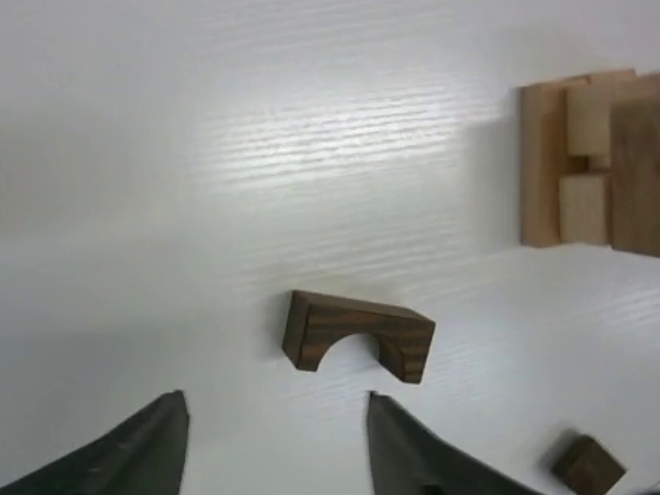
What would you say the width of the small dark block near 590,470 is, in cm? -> 3.3
